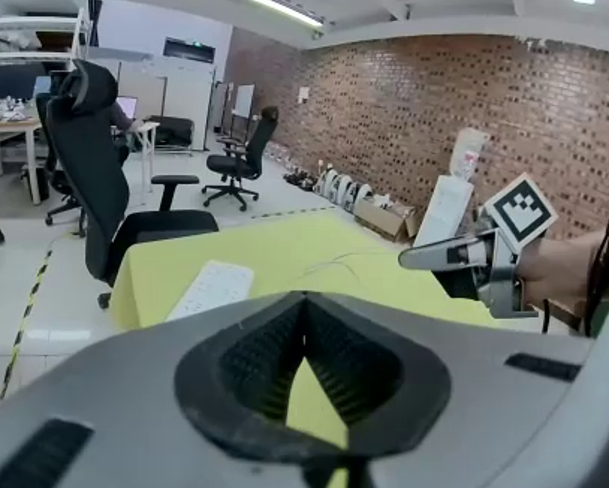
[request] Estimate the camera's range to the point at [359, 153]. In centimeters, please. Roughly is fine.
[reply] 288
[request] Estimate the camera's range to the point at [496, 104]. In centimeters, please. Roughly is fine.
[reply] 149
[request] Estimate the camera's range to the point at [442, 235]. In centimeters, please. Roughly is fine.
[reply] 202
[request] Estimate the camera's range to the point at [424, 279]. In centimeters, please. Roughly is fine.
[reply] 55
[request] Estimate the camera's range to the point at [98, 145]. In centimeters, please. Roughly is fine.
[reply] 57
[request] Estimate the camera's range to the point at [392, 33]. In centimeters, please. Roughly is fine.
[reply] 197
